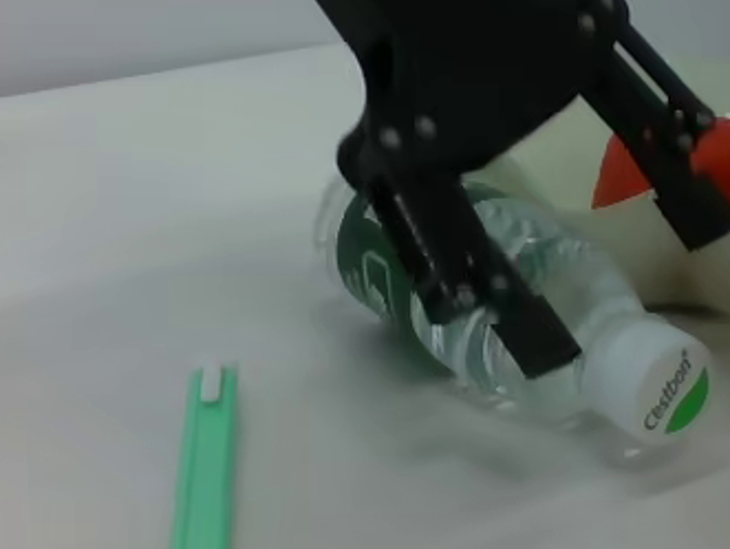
[INFO] range to the spot at (627, 380) (cm): 36.2
[INFO] range to the spot at (294, 146) (cm): 70.8
[INFO] range to the spot at (631, 190) (cm): 46.4
[INFO] range to the spot at (402, 18) (cm): 31.7
[INFO] range to the spot at (437, 248) (cm): 33.1
[INFO] range to the spot at (168, 214) (cm): 62.2
[INFO] measured depth of the spot at (647, 514) (cm): 36.9
